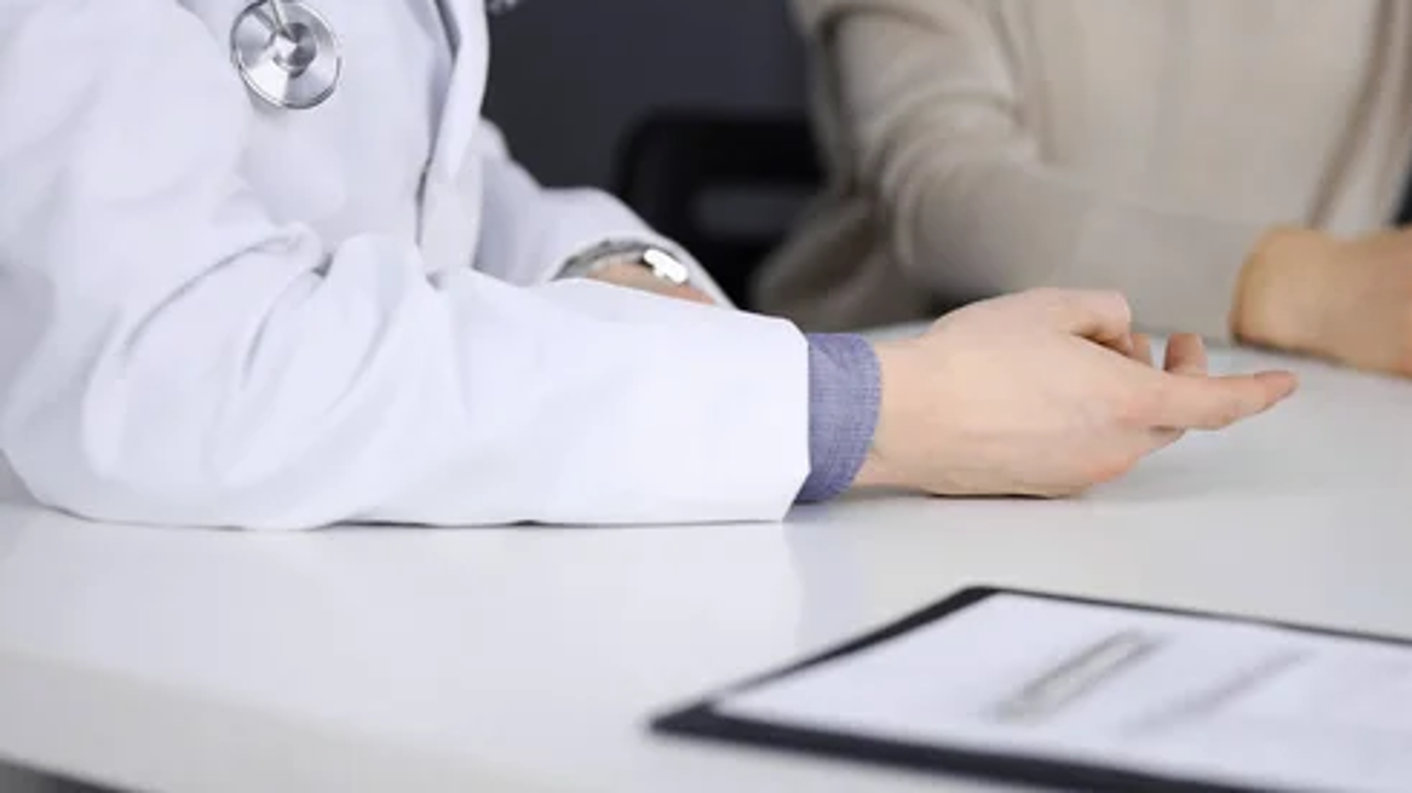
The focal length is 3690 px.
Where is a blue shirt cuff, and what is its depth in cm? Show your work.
Pixel: (838, 412)
Edge pixels: (829, 498), (846, 337)
Span in pixels = sqrt((846 - 829)^2 + (498 - 337)^2) = 162 px
True span: about 6.7 cm
Depth = focal length * true span / span in pixels = 3690 * 6.7 / 162 = 152.6 cm
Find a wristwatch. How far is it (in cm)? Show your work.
Pixel: (628, 260)
Edge pixels: (565, 262), (688, 268)
Span in pixels = sqrt((688 - 565)^2 + (268 - 262)^2) = 123 px
True span: about 6.1 cm
Depth = focal length * true span / span in pixels = 3690 * 6.1 / 123 = 183.0 cm
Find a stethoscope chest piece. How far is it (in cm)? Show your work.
Pixel: (286, 53)
Edge pixels: (245, 10), (326, 99)
Span in pixels = sqrt((326 - 245)^2 + (99 - 10)^2) = 120 px
True span: about 5.2 cm
Depth = focal length * true span / span in pixels = 3690 * 5.2 / 120 = 159.9 cm
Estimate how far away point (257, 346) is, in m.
1.48
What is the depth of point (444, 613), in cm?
139.3
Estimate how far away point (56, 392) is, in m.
1.49
